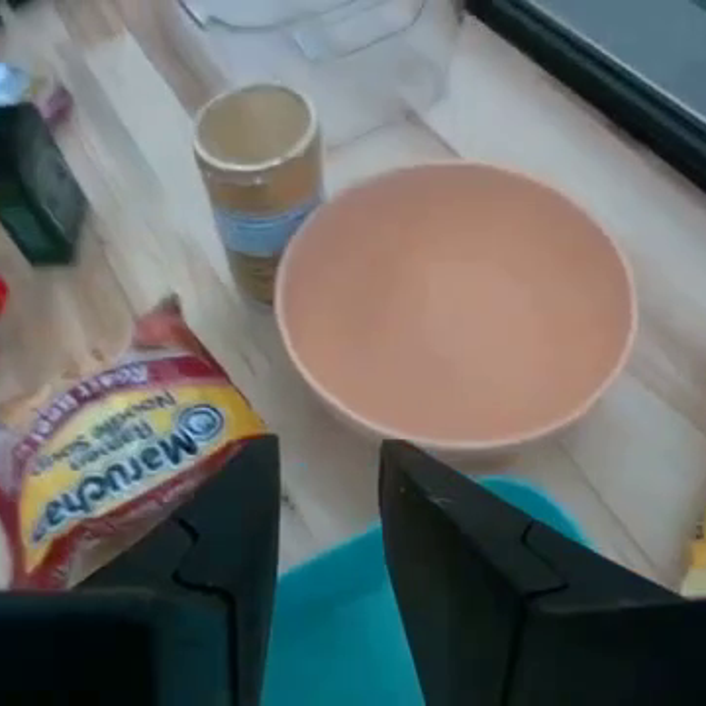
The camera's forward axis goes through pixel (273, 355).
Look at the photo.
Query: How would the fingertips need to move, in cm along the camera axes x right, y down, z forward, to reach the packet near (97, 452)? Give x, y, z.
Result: (-8.7, 2.3, 16.5)
